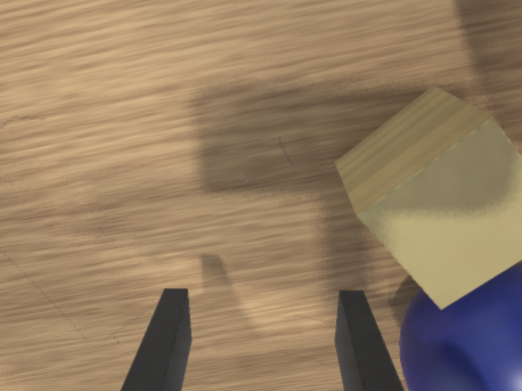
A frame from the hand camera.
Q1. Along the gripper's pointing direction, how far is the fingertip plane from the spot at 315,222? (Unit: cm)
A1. Close to 3.1 cm.

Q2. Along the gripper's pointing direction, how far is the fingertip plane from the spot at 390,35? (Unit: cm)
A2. Close to 3.1 cm.

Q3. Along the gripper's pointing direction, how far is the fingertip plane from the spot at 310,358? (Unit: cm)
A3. Close to 3.0 cm.

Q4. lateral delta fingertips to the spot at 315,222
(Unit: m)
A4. Approximately 0.015 m to the right.

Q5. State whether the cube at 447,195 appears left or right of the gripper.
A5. Right!

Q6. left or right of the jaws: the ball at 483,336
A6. From what I can see, right.

